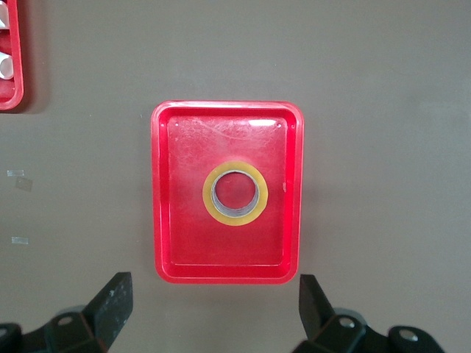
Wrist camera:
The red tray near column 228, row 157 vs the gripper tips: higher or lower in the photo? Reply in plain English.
In the photo, the red tray near column 228, row 157 appears higher than the gripper tips.
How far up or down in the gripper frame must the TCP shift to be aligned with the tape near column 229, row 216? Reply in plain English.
In the gripper's frame, the vertical correction needed to align with the tape near column 229, row 216 is 4.5 centimetres down.
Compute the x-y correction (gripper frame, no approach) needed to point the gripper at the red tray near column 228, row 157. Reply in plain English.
Aligning the claw with the red tray near column 228, row 157 in the tool frame takes 0.2 centimetres to the left and 5.4 centimetres up.
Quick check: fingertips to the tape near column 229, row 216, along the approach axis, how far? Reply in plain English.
Moving straight along its axis, the tool tip reaches the level of the tape near column 229, row 216 after 32.6 centimetres.
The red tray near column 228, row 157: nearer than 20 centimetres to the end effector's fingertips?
no
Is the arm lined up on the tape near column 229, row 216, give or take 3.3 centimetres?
no
